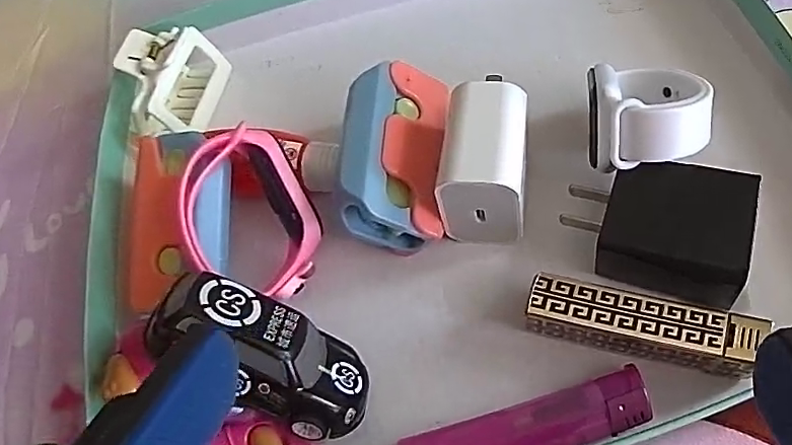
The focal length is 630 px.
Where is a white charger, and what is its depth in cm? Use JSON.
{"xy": [481, 160], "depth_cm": 19.5}
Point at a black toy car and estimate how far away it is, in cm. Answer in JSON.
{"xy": [262, 349], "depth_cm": 16.3}
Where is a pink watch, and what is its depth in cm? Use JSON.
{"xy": [249, 207], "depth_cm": 23.7}
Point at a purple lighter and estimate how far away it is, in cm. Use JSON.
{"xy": [524, 430], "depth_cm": 17.7}
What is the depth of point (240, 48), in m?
0.293
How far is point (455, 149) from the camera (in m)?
0.198
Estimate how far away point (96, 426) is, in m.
0.073
